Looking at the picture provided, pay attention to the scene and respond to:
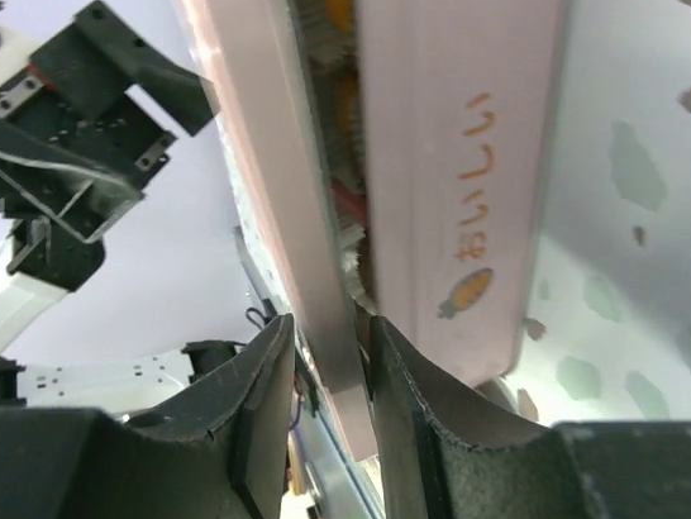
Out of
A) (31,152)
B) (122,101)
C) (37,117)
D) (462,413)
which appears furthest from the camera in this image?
(122,101)

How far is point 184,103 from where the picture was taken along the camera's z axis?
31.1 centimetres

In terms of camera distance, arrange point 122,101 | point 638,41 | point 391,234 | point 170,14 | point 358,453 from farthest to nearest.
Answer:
point 170,14
point 122,101
point 358,453
point 391,234
point 638,41

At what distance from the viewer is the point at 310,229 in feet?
0.365

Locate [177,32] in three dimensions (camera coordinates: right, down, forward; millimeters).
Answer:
(-238, -323, 702)

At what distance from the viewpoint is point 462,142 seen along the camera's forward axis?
0.432ft

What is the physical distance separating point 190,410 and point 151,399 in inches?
23.38

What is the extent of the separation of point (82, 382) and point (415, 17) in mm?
590

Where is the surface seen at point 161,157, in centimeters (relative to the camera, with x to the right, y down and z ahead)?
(-12.9, -7.1, 34.6)

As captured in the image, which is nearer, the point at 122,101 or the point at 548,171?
the point at 548,171

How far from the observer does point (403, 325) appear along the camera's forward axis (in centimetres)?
16.1

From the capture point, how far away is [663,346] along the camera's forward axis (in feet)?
0.426

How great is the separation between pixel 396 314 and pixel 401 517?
0.251 feet

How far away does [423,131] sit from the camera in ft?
0.413

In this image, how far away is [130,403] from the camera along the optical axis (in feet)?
1.956

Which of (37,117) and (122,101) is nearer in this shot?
(37,117)

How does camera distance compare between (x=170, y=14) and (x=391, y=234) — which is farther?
(x=170, y=14)

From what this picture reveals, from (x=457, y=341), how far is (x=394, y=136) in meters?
0.083

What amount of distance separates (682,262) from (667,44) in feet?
0.161

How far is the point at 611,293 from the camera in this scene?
14.1cm

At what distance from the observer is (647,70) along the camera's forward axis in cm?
11.2

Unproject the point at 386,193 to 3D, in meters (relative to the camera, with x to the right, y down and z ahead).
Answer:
(0.011, -0.017, 0.132)

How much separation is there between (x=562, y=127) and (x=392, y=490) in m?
0.105
